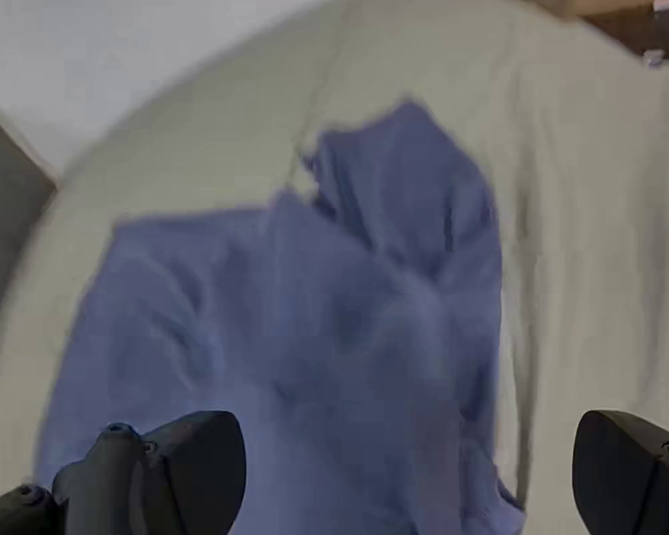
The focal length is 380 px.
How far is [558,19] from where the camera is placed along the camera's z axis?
0.409m

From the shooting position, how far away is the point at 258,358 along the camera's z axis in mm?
290

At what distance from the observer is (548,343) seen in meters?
0.217

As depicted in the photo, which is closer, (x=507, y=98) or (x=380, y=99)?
(x=507, y=98)

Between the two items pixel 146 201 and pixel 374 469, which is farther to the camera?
pixel 146 201

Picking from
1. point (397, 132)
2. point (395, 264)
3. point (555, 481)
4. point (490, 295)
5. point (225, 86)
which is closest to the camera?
point (555, 481)

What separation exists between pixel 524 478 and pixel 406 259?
179 millimetres

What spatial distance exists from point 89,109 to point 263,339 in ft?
3.966

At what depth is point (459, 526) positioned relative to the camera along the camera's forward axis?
175mm

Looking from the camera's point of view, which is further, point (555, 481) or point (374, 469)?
point (374, 469)

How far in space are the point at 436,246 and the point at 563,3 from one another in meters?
0.444

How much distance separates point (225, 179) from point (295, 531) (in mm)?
427

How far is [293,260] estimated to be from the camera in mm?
340

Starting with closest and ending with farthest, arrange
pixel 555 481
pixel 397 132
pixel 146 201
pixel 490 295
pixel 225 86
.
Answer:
pixel 555 481 → pixel 490 295 → pixel 397 132 → pixel 146 201 → pixel 225 86

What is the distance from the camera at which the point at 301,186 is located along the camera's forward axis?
41.5cm

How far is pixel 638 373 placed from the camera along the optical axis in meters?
0.177

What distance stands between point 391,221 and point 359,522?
231 millimetres

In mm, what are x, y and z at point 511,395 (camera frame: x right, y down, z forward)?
(109, 83, 213)

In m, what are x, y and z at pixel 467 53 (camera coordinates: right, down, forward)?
(0.169, -0.289, 0.432)

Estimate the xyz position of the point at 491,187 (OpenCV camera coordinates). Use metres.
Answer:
(0.134, -0.070, 0.301)

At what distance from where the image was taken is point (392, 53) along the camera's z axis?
50.7 centimetres

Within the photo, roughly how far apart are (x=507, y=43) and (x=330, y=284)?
1.328 ft

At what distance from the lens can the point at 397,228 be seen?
1.013ft
